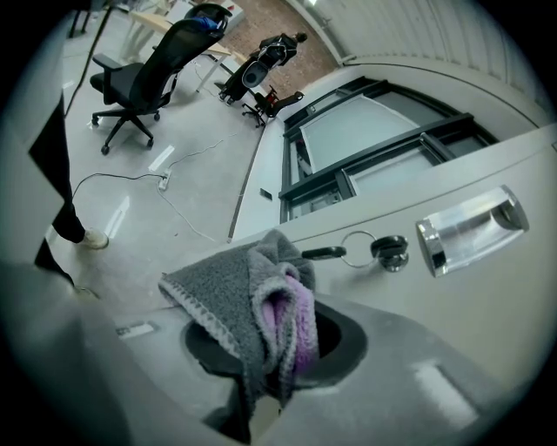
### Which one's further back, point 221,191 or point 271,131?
Probably point 271,131.

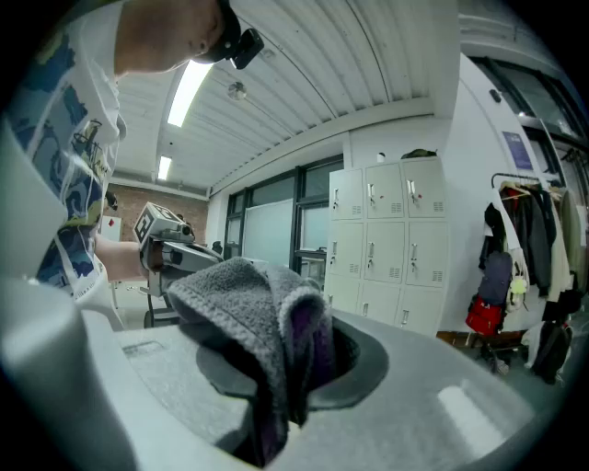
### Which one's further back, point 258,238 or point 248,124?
Probably point 258,238.

